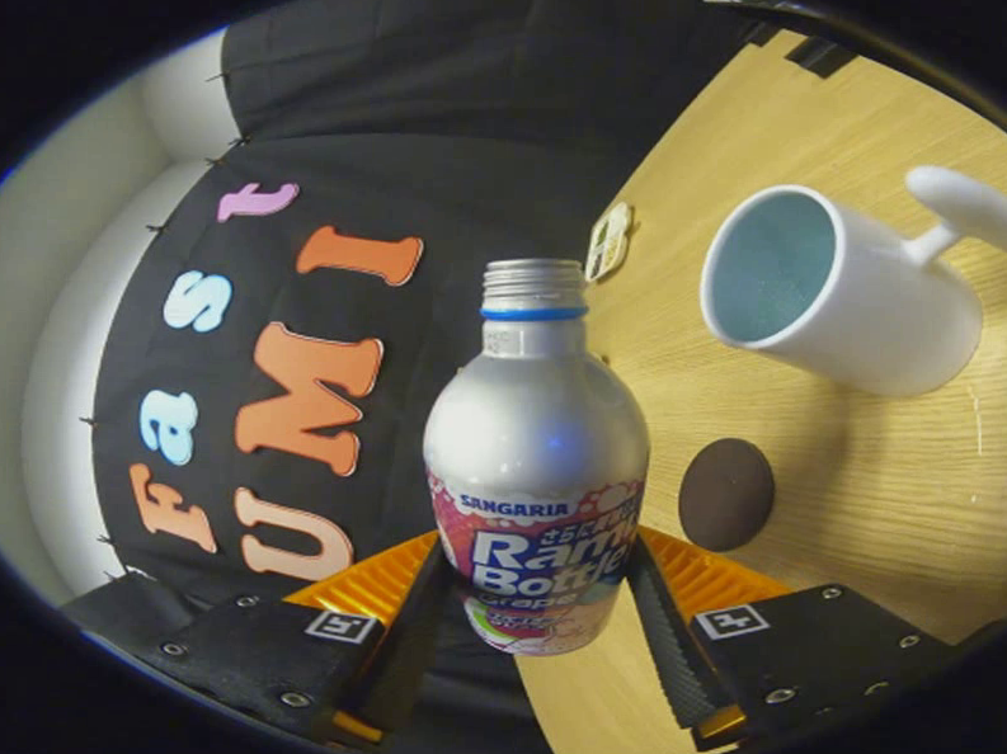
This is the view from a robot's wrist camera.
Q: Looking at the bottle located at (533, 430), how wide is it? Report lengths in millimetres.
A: approximately 57 millimetres
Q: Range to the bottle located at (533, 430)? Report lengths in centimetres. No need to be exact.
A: approximately 9 centimetres
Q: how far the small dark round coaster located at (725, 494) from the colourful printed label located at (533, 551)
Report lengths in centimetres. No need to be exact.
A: approximately 14 centimetres
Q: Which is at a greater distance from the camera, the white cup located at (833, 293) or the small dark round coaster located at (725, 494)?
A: the small dark round coaster
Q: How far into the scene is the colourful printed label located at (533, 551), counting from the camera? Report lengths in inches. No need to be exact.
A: approximately 4 inches
